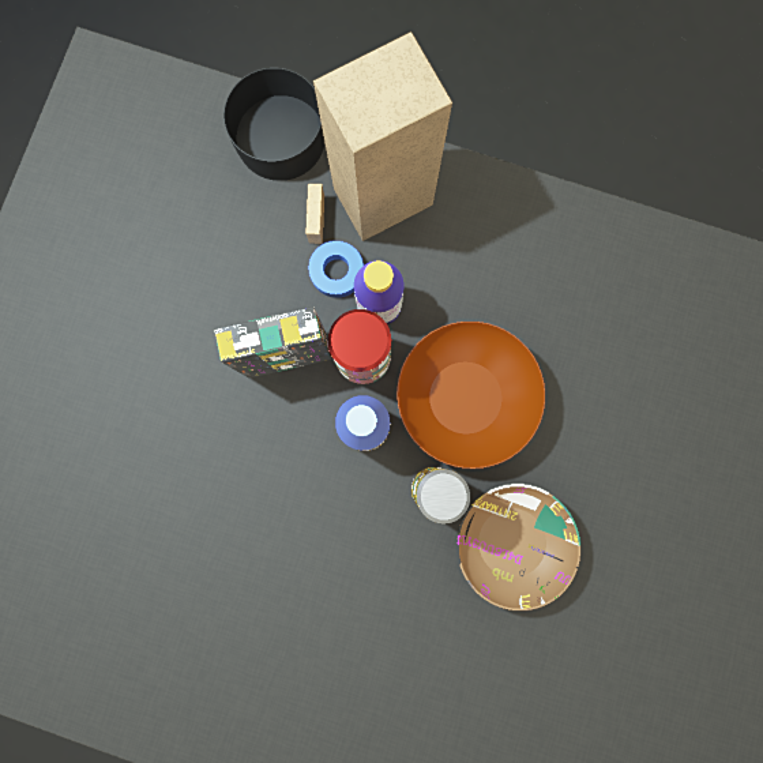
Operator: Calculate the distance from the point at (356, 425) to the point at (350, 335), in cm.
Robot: 9.6 cm
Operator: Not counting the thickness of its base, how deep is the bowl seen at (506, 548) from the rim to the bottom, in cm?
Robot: 3.5 cm
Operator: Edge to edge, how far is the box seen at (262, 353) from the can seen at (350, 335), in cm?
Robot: 0.5 cm
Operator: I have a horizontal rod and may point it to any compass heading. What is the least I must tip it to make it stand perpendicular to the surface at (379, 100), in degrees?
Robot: 90°
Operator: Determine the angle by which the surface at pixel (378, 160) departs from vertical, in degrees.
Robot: 0°
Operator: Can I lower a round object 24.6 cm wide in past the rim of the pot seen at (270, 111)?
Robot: no
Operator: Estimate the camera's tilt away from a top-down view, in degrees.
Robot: 7°
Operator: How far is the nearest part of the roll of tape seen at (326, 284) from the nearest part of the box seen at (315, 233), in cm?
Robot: 0.7 cm
